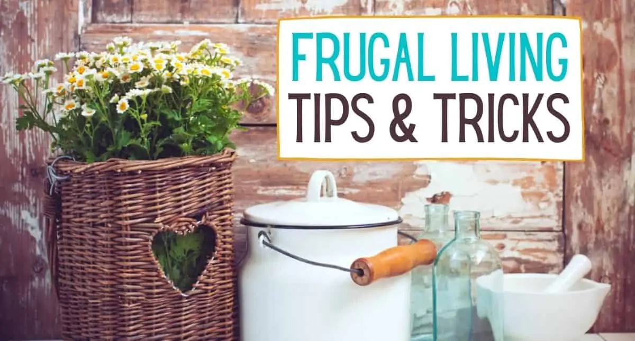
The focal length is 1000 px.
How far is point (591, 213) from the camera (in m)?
1.393
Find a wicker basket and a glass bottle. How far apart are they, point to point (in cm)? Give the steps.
Wicker basket: at (123, 251), depth ~ 113.3 cm
Glass bottle: at (425, 273), depth ~ 132.9 cm
Difference across the image ~ 36.8 cm
Depth difference = 132.9 - 113.3 = 19.6 cm
Total distance = sqrt(difference across the image**2 + depth difference**2) = sqrt(36.8**2 + 19.6**2) = 41.7 cm
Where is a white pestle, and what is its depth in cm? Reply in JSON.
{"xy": [570, 274], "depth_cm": 129.2}
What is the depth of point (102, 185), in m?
1.128
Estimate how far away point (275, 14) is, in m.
1.387
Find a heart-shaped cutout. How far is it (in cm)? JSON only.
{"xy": [184, 255], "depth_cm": 118.0}
